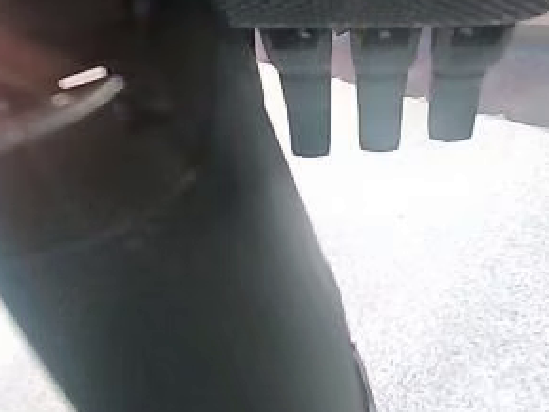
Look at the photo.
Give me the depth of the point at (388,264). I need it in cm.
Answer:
66.9
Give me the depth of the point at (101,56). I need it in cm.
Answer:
5.5
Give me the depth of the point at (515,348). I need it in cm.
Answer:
48.7
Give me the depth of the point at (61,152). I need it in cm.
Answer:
5.4
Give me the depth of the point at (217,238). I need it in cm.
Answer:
6.1
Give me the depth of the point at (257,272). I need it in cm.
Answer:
6.3
